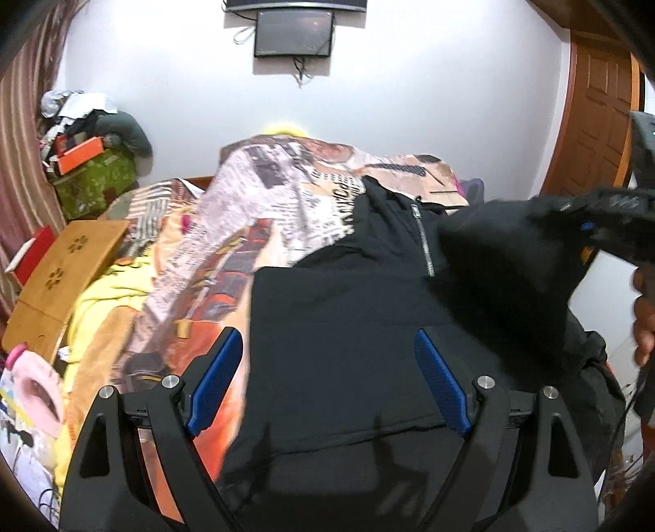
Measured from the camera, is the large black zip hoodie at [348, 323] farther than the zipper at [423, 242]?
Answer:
Nope.
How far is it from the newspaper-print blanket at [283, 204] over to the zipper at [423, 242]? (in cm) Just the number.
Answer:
30.0
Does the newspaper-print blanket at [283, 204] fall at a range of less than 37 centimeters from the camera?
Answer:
Nope.
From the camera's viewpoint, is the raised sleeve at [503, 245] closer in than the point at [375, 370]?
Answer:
Yep.
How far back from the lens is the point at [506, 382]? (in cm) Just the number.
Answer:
18.8
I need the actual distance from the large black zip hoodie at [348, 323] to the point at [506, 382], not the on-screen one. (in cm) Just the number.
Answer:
19.1
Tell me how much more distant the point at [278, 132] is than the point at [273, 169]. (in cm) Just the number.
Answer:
69.3
